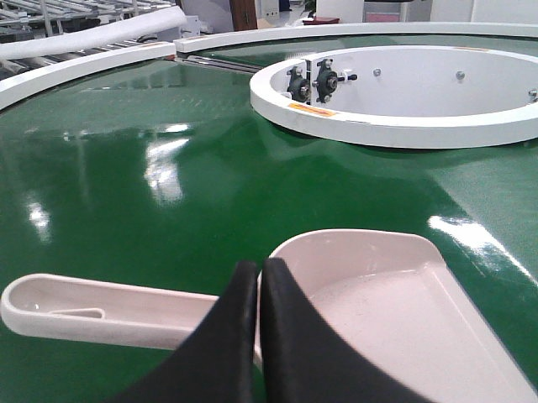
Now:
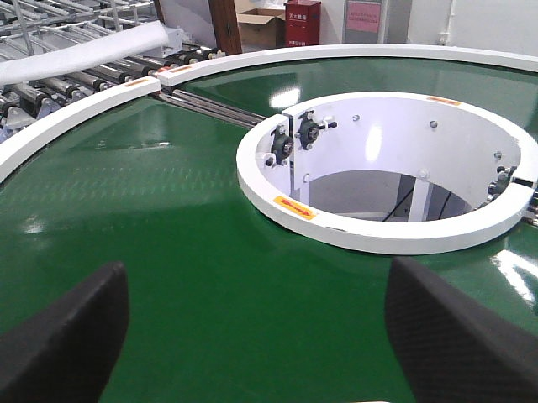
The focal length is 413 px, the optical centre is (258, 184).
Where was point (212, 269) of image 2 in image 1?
[218, 161]
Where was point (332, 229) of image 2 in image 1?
[353, 122]
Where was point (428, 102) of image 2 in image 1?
[454, 52]
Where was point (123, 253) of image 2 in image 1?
[123, 152]
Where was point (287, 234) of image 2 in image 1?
[303, 140]
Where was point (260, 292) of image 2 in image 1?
[271, 177]
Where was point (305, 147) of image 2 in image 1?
[323, 99]
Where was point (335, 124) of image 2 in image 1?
[355, 77]
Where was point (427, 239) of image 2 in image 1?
[461, 128]
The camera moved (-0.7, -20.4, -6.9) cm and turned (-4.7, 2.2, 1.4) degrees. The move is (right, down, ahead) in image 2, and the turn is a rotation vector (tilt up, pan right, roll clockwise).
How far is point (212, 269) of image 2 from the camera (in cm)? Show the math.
In image 1: (218, 161)
Lens distortion: small
With the camera's turn undone = (218, 161) rotated by (4.7, -2.2, -1.4) degrees = (201, 128)
Shift in y = 128 - 269 = -141 px
Pixels from centre = 128 - 184 = -56 px
Depth = (focal length · move down - pixels from centre · move ahead) / shift = (413 · (-20.4) - (-56) · (-6.9)) / (-141) = (-8425.2 - 386.4) / (-141) = -8811.6 / (-141) = 62.5 cm
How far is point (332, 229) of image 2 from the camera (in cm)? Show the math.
In image 1: (353, 122)
Lens distortion: small
With the camera's turn undone = (353, 122) rotated by (4.7, -2.2, -1.4) degrees = (336, 85)
Shift in y = 85 - 229 = -144 px
Pixels from centre = 85 - 184 = -99 px
Depth = (focal length · move down - pixels from centre · move ahead) / shift = (413 · (-20.4) - (-99) · (-6.9)) / (-144) = (-8425.2 - 683.1) / (-144) = -9108.3 / (-144) = 63.3 cm
